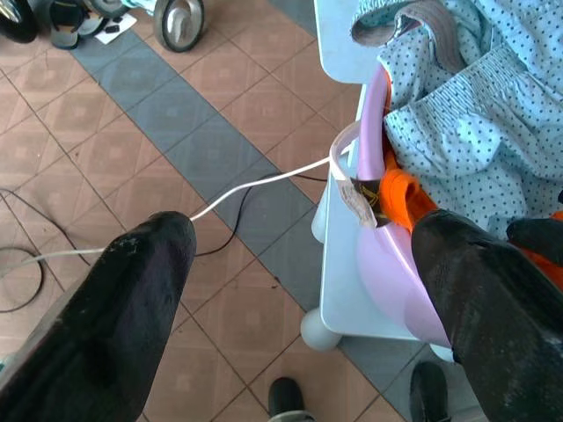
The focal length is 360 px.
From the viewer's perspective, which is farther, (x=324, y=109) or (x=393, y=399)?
(x=324, y=109)

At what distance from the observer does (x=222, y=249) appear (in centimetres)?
86.4

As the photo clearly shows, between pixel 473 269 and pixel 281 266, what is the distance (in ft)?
2.568

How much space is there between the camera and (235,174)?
92.7 centimetres

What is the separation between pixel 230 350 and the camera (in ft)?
2.580

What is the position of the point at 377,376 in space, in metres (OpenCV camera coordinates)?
(0.201, 0.352, 0.757)

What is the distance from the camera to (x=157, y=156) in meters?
0.953

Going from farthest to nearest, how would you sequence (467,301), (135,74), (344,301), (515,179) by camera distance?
(135,74), (344,301), (515,179), (467,301)

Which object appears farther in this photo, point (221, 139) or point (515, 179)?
point (221, 139)

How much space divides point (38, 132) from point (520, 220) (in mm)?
1149

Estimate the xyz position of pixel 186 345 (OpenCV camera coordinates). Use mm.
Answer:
(-216, 298, 794)

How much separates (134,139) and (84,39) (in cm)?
40.6

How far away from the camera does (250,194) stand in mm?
907

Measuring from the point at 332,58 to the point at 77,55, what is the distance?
99.9cm

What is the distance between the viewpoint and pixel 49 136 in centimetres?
98.3

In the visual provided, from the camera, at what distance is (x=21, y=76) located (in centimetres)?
105.0

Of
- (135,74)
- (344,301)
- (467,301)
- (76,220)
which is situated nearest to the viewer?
(467,301)

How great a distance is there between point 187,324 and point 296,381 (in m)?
0.272

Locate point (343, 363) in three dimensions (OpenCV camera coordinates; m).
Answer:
(0.129, 0.327, 0.766)

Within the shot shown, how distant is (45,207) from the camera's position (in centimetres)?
91.7

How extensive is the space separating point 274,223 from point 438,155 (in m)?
0.649

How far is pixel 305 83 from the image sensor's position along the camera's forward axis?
39.45 inches

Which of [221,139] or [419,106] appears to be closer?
[419,106]
